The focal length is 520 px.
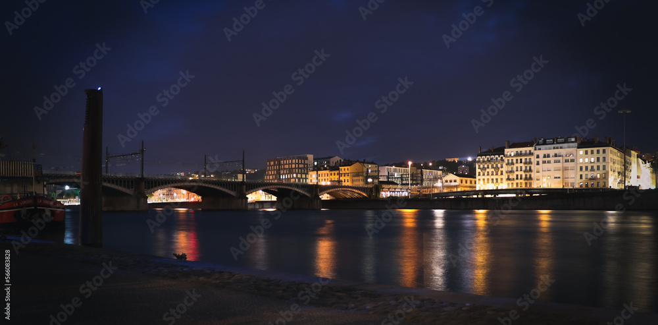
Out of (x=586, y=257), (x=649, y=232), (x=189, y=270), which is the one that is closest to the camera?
(x=189, y=270)

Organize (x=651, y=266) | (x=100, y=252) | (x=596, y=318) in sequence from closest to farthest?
(x=596, y=318)
(x=100, y=252)
(x=651, y=266)

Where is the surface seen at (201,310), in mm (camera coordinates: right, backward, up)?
(-1825, -7414, -2113)

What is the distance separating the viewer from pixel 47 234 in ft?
123

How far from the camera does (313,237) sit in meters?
37.4

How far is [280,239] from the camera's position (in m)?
34.8

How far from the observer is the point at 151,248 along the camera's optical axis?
28.9 meters

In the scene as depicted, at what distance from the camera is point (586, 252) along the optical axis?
25172 mm

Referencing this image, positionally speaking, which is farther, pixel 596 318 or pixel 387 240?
pixel 387 240

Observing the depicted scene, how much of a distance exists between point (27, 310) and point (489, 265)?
52.6 ft

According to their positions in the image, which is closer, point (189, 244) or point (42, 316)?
point (42, 316)

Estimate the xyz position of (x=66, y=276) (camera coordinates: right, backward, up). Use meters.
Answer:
(-5.38, -10.58, -2.33)

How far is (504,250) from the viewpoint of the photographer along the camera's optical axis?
84.1 feet

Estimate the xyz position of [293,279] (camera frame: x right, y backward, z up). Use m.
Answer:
(-0.71, -10.36, -2.35)

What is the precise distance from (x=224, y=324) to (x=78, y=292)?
353 centimetres

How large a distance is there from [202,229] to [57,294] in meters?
43.2

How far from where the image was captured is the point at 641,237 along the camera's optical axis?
3378cm

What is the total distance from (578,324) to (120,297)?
6668 mm

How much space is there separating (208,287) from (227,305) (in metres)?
1.78

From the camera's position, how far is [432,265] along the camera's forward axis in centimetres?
1916

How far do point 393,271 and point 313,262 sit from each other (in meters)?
4.44

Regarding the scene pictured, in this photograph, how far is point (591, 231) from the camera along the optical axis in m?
41.6
